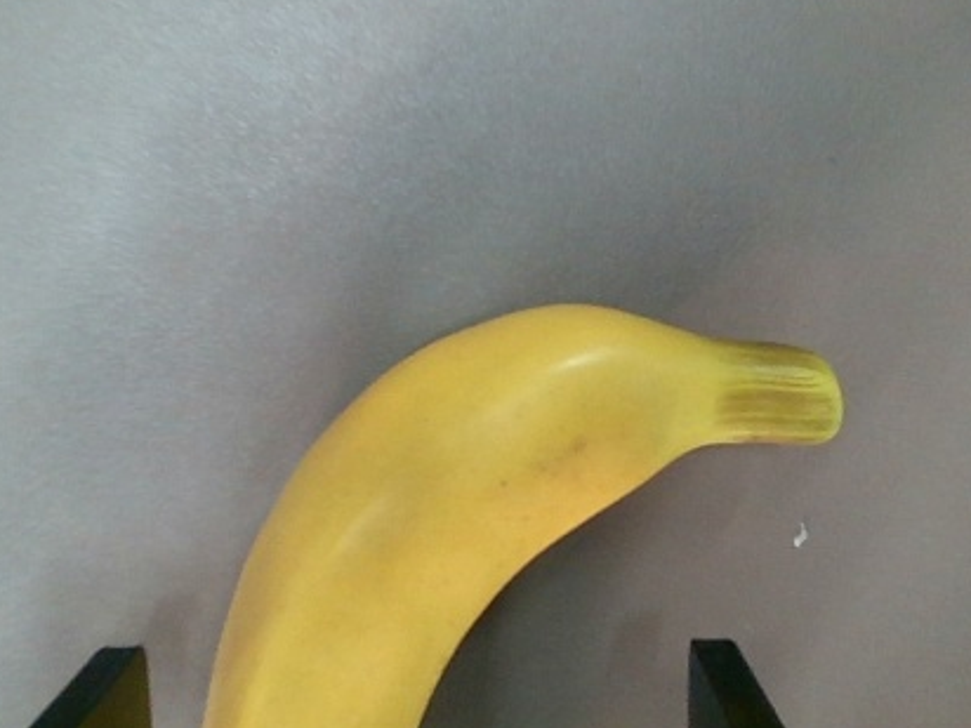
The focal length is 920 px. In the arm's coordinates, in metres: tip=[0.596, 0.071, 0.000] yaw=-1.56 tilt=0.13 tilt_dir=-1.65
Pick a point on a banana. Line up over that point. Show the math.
Banana: pixel (533, 415)
Going straight down, the gripper lands at: (423, 664)
Error right in the image ~ 0.017 m
Error up in the image ~ 0.049 m
Image right, in the arm's axes = (cos(yaw), sin(yaw)) = (cos(-1.56), sin(-1.56)) = (0.011, -1.000)
Image up, in the arm's axes = (-sin(yaw), cos(yaw)) = (1.000, 0.011)
Move = error right * image right + error up * image up = 0.017 * (0.011, -1.000) + 0.049 * (1.000, 0.011) = (0.049, -0.016) m
Goal = tip + move = (0.596, 0.071) + (0.049, -0.016) = (0.645, 0.055) m
Length of the move = sqrt(0.049**2 + (-0.016)**2) = 0.052 m
Lined up before moving (within 0.02 m)? 0.052 >= 0.02, so no
